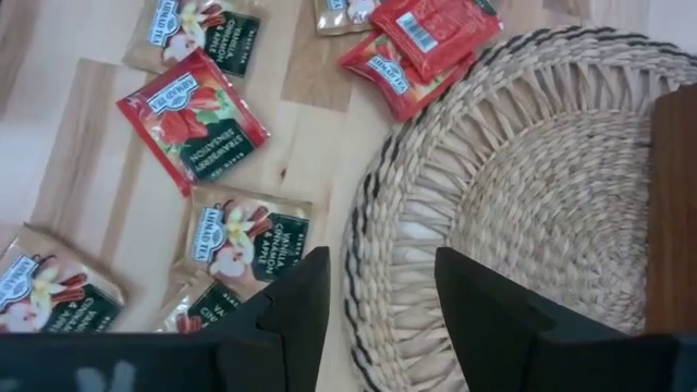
After rotating the image 360 degrees, is the red tea sachet at column 197, row 125 on the right or left of the beige sachet at column 61, row 297?
(A) left
(B) right
Answer:
B
Scanning the image like a line of Arabic text, which would you come to first, the beige sachet at column 61, row 297 or the red tea sachet at column 197, row 125?
(A) the beige sachet
(B) the red tea sachet
Answer:
B
